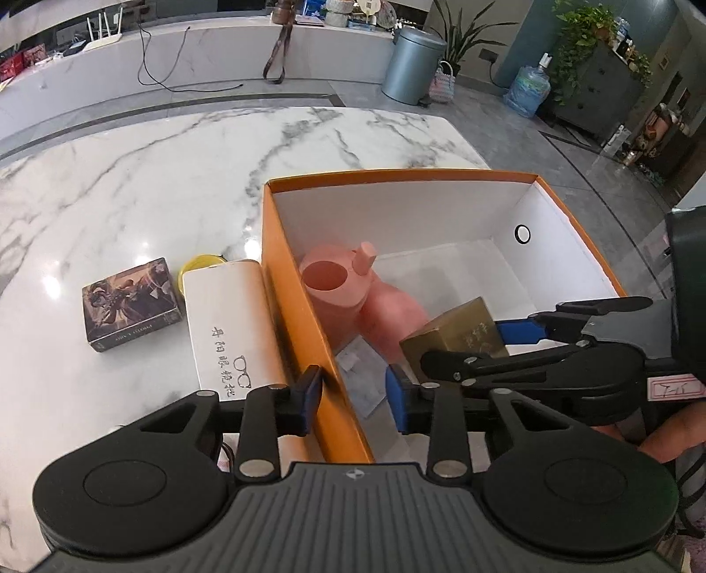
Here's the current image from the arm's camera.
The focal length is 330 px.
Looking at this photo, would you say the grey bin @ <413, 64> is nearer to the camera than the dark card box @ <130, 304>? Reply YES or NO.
NO
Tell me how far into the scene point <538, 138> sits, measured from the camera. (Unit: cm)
187.8
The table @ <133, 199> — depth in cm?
31.0
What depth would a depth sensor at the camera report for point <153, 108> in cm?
108.1
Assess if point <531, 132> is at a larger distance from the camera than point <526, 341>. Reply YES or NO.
YES
